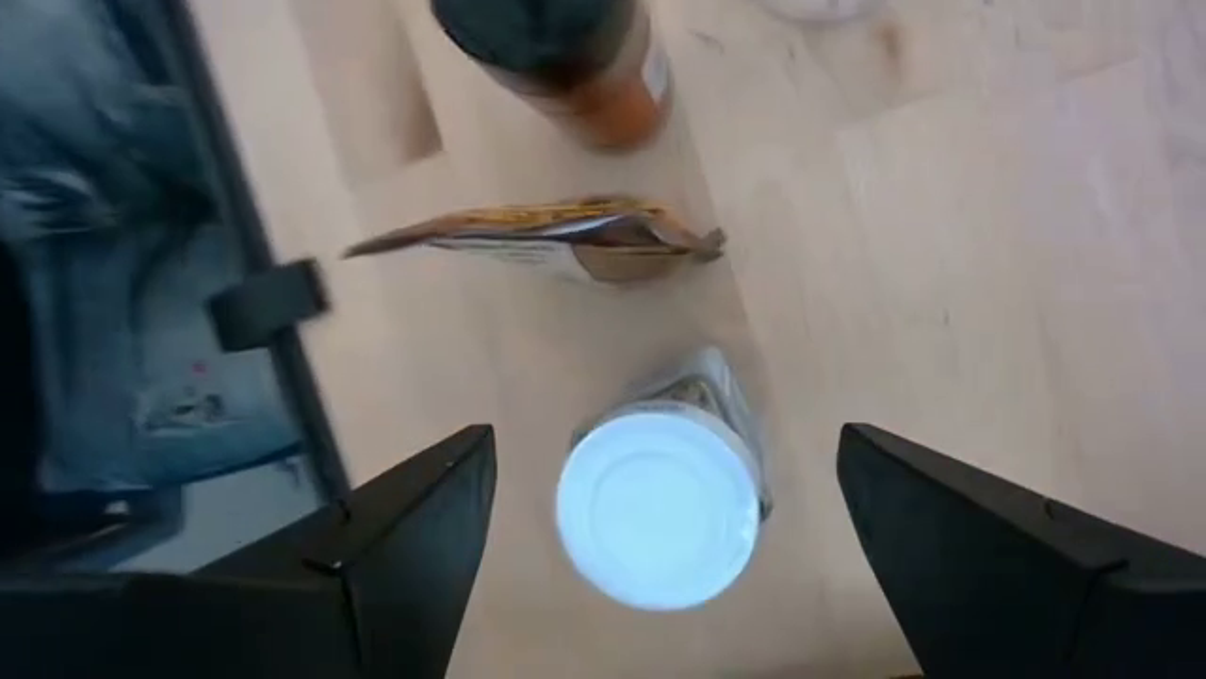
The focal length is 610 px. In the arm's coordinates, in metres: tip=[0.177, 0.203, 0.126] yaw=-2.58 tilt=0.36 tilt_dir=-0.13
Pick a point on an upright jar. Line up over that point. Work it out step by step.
Upright jar: at (658, 508)
Where the gripper would land: (684, 418)
Offset right in the image ~ -0.004 m
Offset up in the image ~ -0.020 m
Image right, in the arm's axes = (cos(yaw), sin(yaw)) = (cos(-2.58), sin(-2.58)) = (-0.846, -0.533)
Image up, in the arm's axes = (-sin(yaw), cos(yaw)) = (0.533, -0.846)
Move = offset right * image right + offset up * image up = -0.004 * (-0.846, -0.533) + (-0.020) * (0.533, -0.846) = (-0.007, 0.019) m
Target = tip + move = (0.177, 0.203) + (-0.007, 0.019) = (0.170, 0.222) m
Length of the move = sqrt((-0.007)**2 + 0.019**2) = 0.02025 m
Lined up already (within 0.02 m)? 0.02025 >= 0.02, so no
